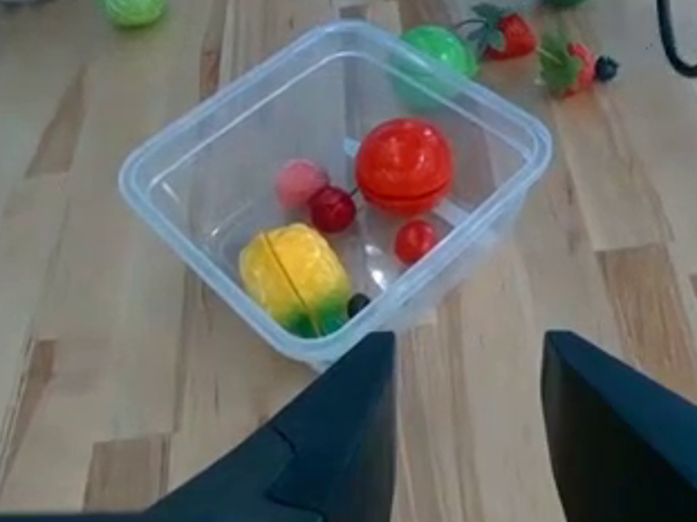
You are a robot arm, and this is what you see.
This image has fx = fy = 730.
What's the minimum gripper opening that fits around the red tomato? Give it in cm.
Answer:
5.3
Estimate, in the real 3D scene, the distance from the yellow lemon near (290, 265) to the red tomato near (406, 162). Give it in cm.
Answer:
8.5
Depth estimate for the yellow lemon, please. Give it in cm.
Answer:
35.8
